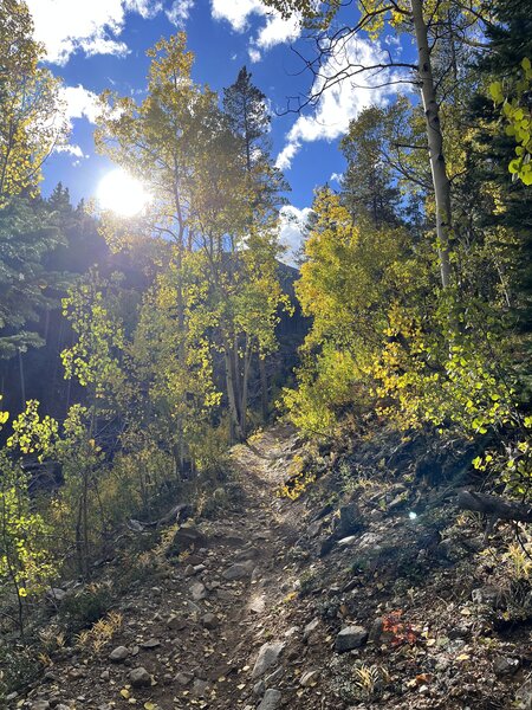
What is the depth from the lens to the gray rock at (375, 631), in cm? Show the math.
Opposite edges: (380, 616), (373, 642)
Physical span across the view ≈ 27.0 cm
Span in pixels = sqrt((380 - 373)^2 + (642 - 616)^2) = 27 px
Focal length ≈ 440 px
Distance = focal length * physical span / span in pixels = 440 * 27.0 / 27 = 440.0 cm
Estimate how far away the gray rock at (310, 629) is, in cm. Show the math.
Opposite edges: (318, 619), (302, 639)
Physical span across the view ≈ 30.3 cm
Span in pixels = sqrt((318 - 302)^2 + (639 - 619)^2) = 26 px
Distance = focal length * physical span / span in pixels = 440 * 30.3 / 26 = 512.8 cm
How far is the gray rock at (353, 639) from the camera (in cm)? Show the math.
Opposite edges: (335, 639), (367, 639)
Physical span across the view ≈ 32.9 cm
Span in pixels = 367 - 335 = 32 px
Distance = focal length * physical span / span in pixels = 440 * 32.9 / 32 = 452.4 cm
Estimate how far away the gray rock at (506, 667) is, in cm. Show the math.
Opposite edges: (492, 665), (520, 665)
Physical span across the view ≈ 20.7 cm
Span in pixels = 520 - 492 = 28 px
Distance = focal length * physical span / span in pixels = 440 * 20.7 / 28 = 325.3 cm
